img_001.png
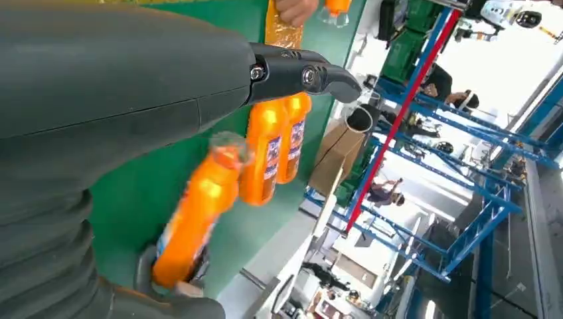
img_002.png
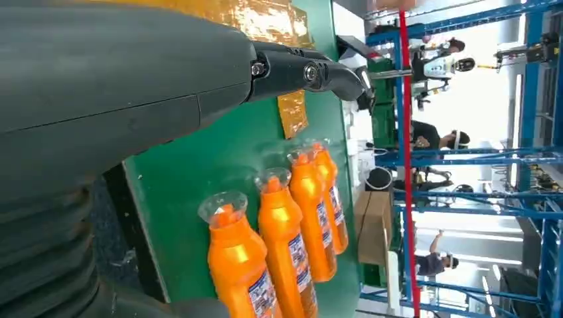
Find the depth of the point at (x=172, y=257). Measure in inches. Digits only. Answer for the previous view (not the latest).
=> 17.2
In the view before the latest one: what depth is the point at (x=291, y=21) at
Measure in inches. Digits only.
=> 18.9
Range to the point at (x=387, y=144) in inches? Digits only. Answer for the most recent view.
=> 99.8
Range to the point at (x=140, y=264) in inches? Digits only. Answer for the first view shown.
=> 17.5
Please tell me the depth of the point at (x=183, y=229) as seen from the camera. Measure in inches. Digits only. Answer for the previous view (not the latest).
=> 16.9
